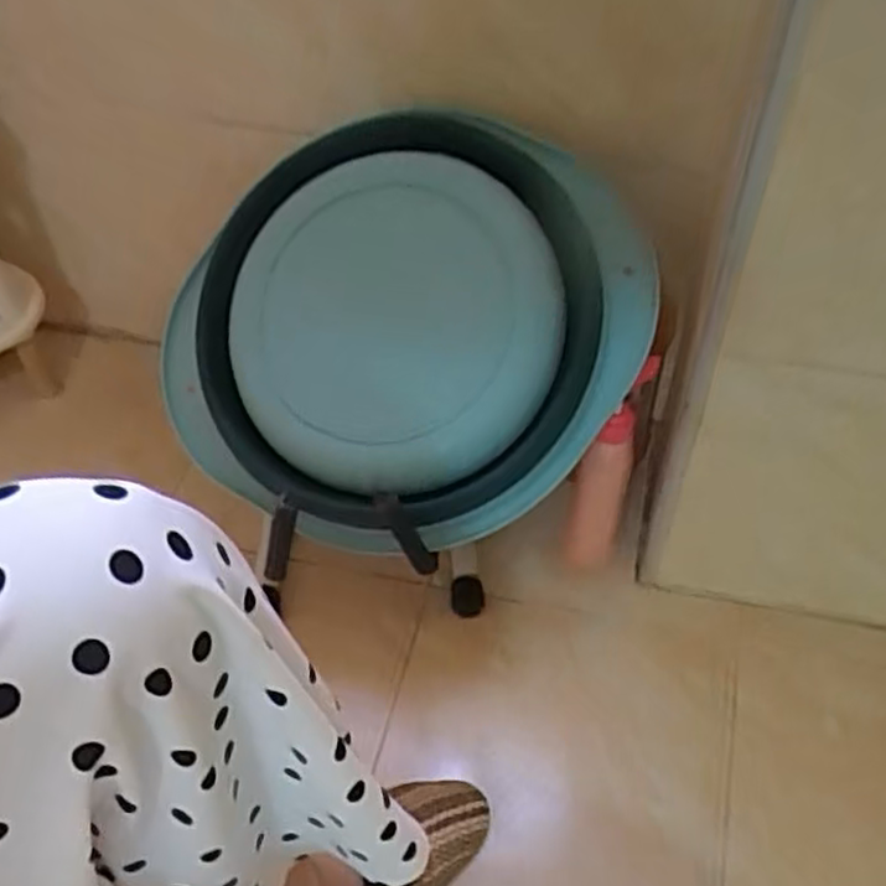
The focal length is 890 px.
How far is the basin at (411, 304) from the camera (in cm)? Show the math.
Edges: (163, 332), (657, 332)
True size ≈ 41.1 cm
Size in the image = 657 − 163 = 494 px
Distance = focal length × true size / size in the image = 890 × 41.1 / 494 = 74.0 cm
